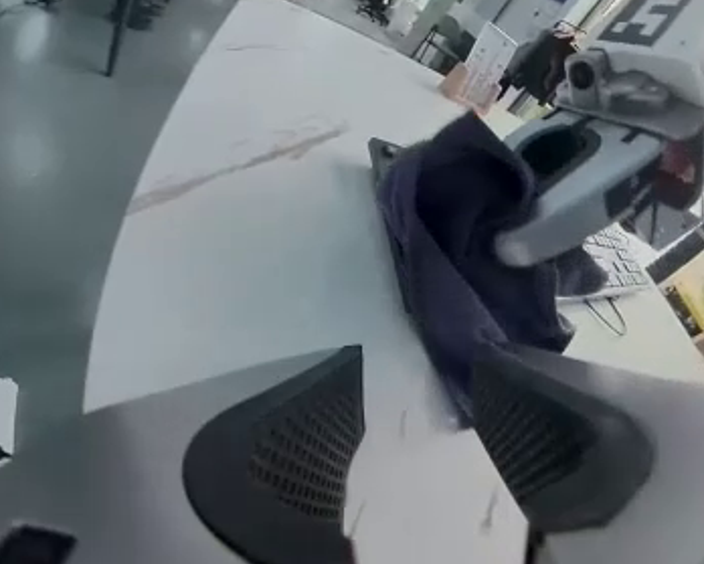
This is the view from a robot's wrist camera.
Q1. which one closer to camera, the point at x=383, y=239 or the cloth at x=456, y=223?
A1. The cloth at x=456, y=223.

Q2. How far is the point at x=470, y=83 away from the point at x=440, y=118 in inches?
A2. 6.3 in.

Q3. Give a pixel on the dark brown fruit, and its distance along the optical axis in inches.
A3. No dark brown fruit visible.

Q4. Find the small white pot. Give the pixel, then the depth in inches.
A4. No small white pot in view.

